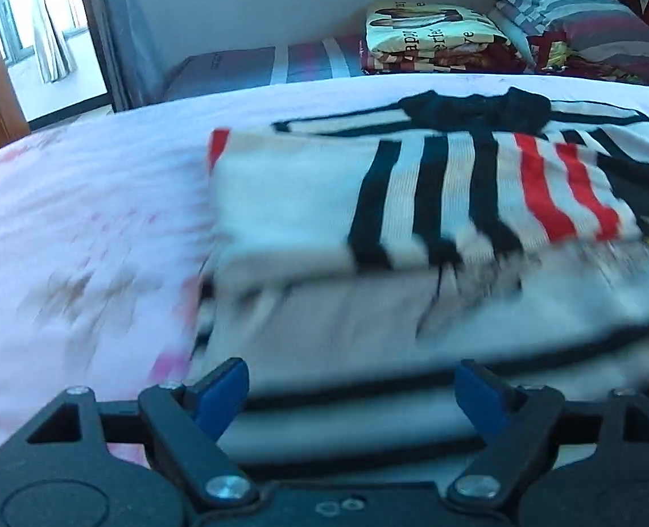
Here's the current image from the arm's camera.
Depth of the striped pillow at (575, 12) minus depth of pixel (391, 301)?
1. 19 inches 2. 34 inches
2
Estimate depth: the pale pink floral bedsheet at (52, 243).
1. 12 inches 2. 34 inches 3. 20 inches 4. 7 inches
1
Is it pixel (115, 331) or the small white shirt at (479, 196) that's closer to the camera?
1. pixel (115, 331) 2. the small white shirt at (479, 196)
1
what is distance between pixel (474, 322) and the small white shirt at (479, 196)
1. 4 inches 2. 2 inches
1
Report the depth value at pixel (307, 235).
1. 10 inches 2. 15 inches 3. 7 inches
1
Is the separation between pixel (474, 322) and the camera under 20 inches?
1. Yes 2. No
1
